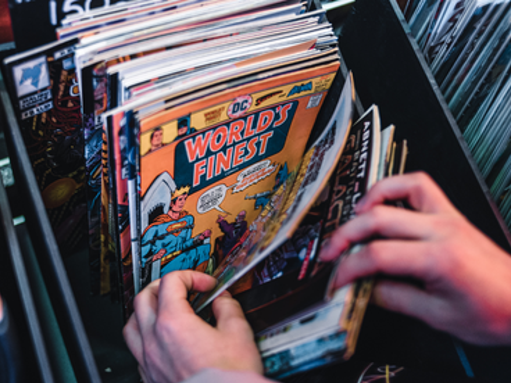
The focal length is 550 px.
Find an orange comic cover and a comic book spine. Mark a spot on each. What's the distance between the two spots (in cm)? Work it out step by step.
Orange comic cover: pixel (220, 168), depth: about 50.4 cm
Comic book spine: pixel (92, 183), depth: about 54.2 cm
Offset in the image plane: about 12.6 cm
Depth offset = 54.2 - 50.4 = 3.8 cm
Total distance = sqrt(offset in the image plane^2 + depth offset^2) = sqrt(12.6^2 + 3.8^2) = 13.2 cm
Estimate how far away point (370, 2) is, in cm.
59.5
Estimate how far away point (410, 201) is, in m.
0.38
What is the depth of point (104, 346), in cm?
64.4
